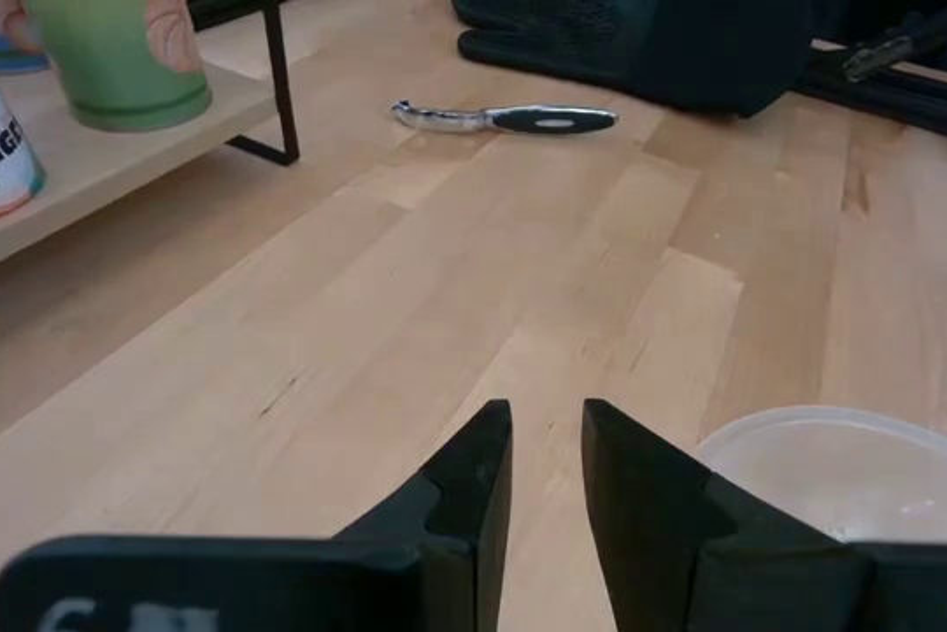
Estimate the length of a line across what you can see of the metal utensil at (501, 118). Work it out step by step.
Physical size ≈ 15.8 cm
Opposite edges: (395, 115), (614, 123)
Size in the image = √((614 − 395)² + (123 − 115)²) = 219 px
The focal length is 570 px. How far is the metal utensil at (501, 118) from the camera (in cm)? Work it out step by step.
Depth = focal length × physical size / size in the image = 570 × 15.8 / 219 = 41.1 cm
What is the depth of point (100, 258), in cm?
27.7
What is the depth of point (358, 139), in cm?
38.3
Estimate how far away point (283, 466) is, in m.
0.21
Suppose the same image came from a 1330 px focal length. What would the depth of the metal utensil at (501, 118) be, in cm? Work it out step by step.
Depth = focal length × physical size / size in the image = 1330 × 15.8 / 219 = 96.0 cm
